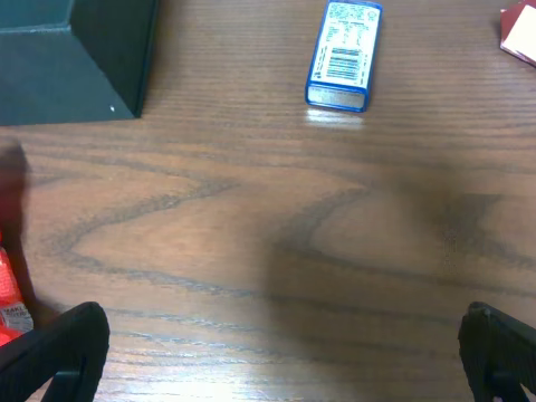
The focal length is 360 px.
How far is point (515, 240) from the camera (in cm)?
20.3
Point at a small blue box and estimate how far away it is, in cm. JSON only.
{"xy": [346, 44], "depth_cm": 23.2}
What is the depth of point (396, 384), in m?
0.179
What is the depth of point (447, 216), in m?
0.210
